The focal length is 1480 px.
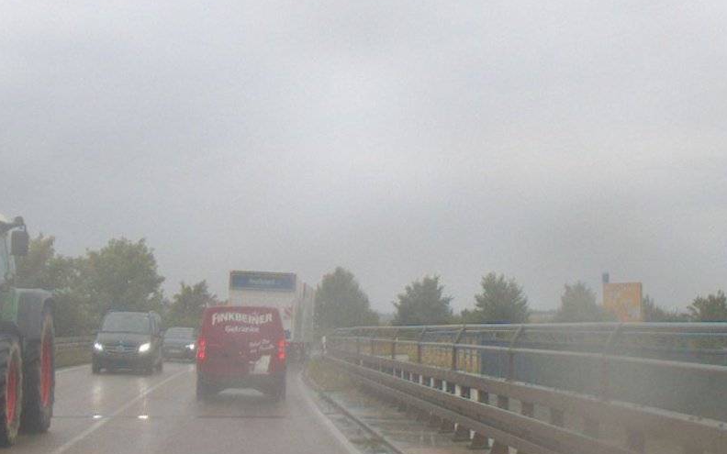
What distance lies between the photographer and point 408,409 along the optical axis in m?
24.1

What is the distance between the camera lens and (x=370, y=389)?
104 feet

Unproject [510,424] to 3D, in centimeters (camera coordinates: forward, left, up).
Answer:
(1429, -142, -182)

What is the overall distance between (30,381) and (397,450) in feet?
16.6

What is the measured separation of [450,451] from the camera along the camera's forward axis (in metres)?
16.3

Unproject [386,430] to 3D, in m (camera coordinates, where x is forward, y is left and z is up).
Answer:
(19.59, -0.31, -2.58)

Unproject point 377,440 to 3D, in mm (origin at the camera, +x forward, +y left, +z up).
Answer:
(19475, -188, -2694)

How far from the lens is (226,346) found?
2911 cm

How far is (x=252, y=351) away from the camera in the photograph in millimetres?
29142

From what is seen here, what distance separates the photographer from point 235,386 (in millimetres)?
29224

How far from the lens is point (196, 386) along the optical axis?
28999 mm

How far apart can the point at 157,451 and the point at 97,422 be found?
5.09 m

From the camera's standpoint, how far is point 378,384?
1204 inches

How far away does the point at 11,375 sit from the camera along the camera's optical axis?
18.1m
